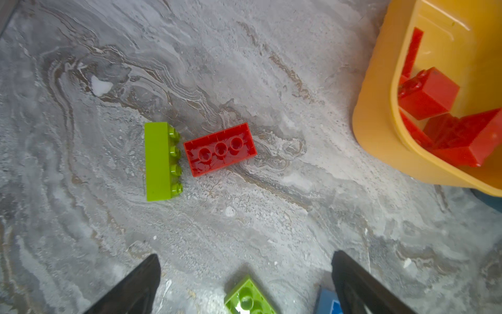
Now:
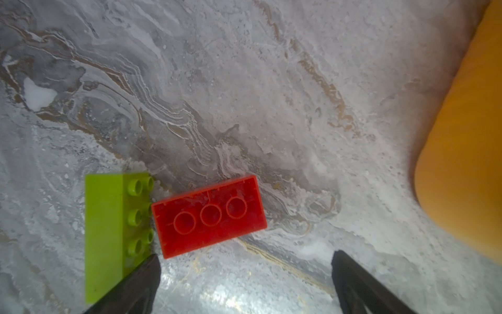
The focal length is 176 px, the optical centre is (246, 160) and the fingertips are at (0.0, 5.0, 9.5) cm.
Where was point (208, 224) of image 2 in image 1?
[219, 154]
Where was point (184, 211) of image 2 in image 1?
[204, 147]
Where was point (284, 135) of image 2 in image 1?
[264, 104]
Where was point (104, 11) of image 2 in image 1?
[142, 33]
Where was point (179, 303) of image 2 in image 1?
[201, 221]
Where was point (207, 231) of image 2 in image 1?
[219, 160]
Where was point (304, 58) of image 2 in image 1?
[272, 55]
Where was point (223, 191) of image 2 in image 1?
[228, 133]
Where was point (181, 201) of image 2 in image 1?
[201, 140]
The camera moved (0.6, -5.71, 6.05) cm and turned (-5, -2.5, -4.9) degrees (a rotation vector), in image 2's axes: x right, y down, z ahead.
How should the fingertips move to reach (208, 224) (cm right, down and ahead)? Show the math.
Match in image 1: (219, 154)
Lens distortion: small
With the camera's turn undone = (219, 154) rotated by (5, 2.5, 4.9) degrees = (228, 137)
Parallax in y = 137 - 224 = -87 px
Pixels from centre = 137 - 160 = -23 px
Depth = (focal length · move down - pixels from centre · move ahead) / parallax = (176 · (-5.71) - (-23) · 6.05) / (-87) = (-1004.96 - (-139.15)) / (-87) = -865.81 / (-87) = 10.0 cm
Right of the camera ≈ -2.1 cm
Down from the camera ≈ 3.4 cm
From the fingertips = (right, down, depth) - fingertips = (-2.1, 3.4, 10.0) - (0.0, 5.0, 9.5) = (-2.1, -1.6, 0.5) cm
Between the fingers? maybe
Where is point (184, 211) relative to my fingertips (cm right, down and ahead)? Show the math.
Match in image 1: (204, 147)
Lens distortion: small
With the camera's turn undone = (204, 147) rotated by (5, 2.5, 4.9) degrees = (214, 128)
Parallax in y = 128 - 211 = -83 px
Pixels from centre = 128 - 160 = -32 px
Depth = (focal length · move down - pixels from centre · move ahead) / parallax = (176 · (-5.71) - (-32) · 6.05) / (-83) = (-1004.96 - (-193.6)) / (-83) = -811.36 / (-83) = 9.8 cm
Right of the camera = (x - centre x) · depth / focal length = (184 - 246) · 9.8 / 176 = -3.5 cm
Down from the camera = (y - centre y) · depth / focal length = (211 - 160) · 9.8 / 176 = 2.8 cm
From the fingertips = (right, down, depth) - fingertips = (-3.5, 2.8, 9.8) - (0.0, 5.0, 9.5) = (-3.5, -2.2, 0.3) cm
Between the fingers? no
